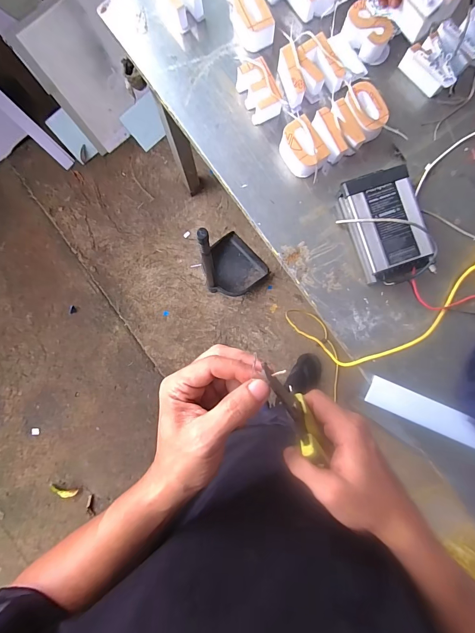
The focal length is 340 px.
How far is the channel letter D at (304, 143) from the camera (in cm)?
59.1
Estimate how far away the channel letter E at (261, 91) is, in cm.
59.5
